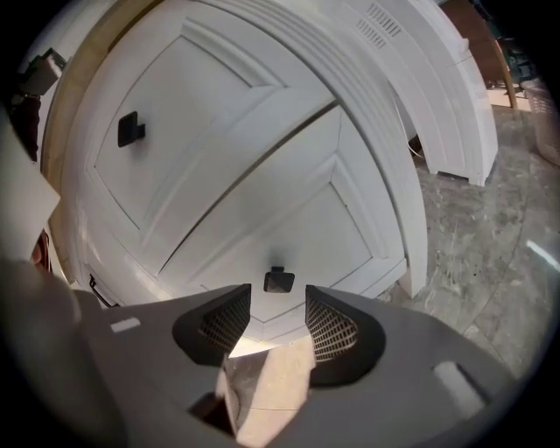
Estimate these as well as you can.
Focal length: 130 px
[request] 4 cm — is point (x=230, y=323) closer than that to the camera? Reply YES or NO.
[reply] NO
